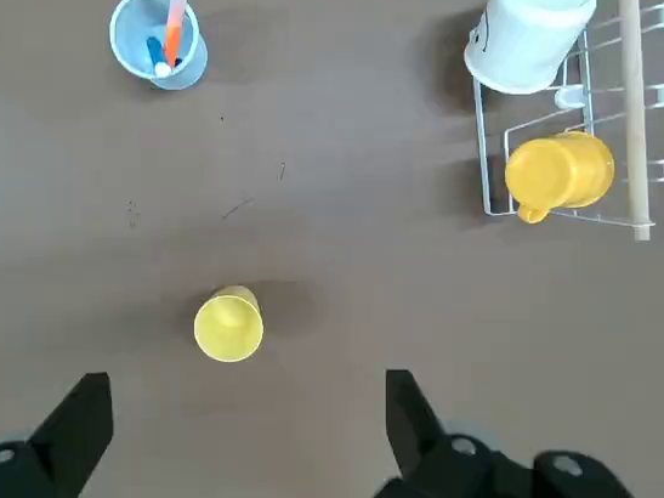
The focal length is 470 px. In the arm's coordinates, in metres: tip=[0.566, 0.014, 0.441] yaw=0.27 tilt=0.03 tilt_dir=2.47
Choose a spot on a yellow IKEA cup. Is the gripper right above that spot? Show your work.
Yellow IKEA cup: pixel (558, 170)
Spot straight below the gripper: (279, 221)
Gap right in the picture: about 0.255 m
Gap up in the picture: about 0.062 m
Picture right, in the arm's axes = (cos(yaw), sin(yaw)) = (cos(0.27), sin(0.27)) = (0.964, 0.267)
Picture up, in the arm's axes = (-sin(yaw), cos(yaw)) = (-0.267, 0.964)
Move = gap right * picture right + gap up * picture up = 0.255 * (0.964, 0.267) + 0.062 * (-0.267, 0.964) = (0.229, 0.128) m
New position = tip + move = (0.566, 0.014) + (0.229, 0.128) = (0.795, 0.142) m
Length of the move = sqrt(0.229^2 + 0.128^2) = 0.262 m
Lined up (within 0.02 m)? 0.262 >= 0.02, so no
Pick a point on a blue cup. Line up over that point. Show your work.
Blue cup: pixel (140, 15)
Spot straight below the gripper: (279, 221)
Gap right in the picture: about -0.144 m
Gap up in the picture: about 0.229 m
Picture right, in the arm's axes = (cos(yaw), sin(yaw)) = (cos(0.27), sin(0.27)) = (0.964, 0.267)
Picture up, in the arm's axes = (-sin(yaw), cos(yaw)) = (-0.267, 0.964)
Move = gap right * picture right + gap up * picture up = -0.144 * (0.964, 0.267) + 0.229 * (-0.267, 0.964) = (-0.200, 0.182) m
New position = tip + move = (0.566, 0.014) + (-0.200, 0.182) = (0.366, 0.196) m
Length of the move = sqrt((-0.200)^2 + 0.182^2) = 0.270 m
Lined up before the move (within 0.02 m)? 0.270 >= 0.02, so no
